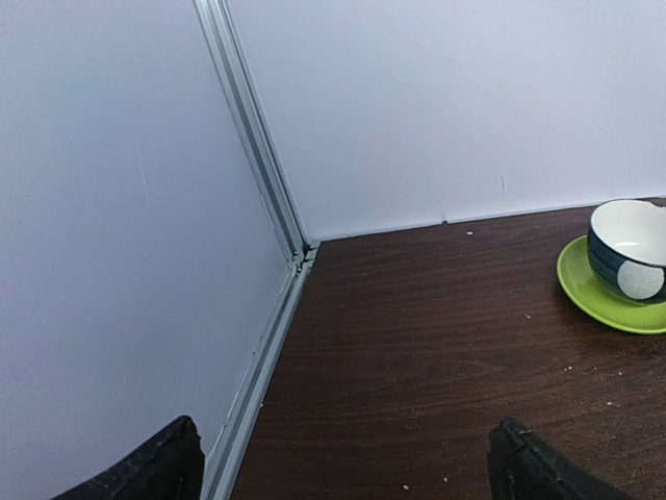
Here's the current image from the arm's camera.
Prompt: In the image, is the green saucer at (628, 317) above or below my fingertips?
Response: The green saucer at (628, 317) appears above the fingertips in the image.

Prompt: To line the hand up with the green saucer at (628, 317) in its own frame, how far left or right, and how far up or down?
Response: It's 24.6 cm right and 5.3 cm down in the gripper's frame.

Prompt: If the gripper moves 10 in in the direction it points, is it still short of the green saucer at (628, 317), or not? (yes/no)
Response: No.

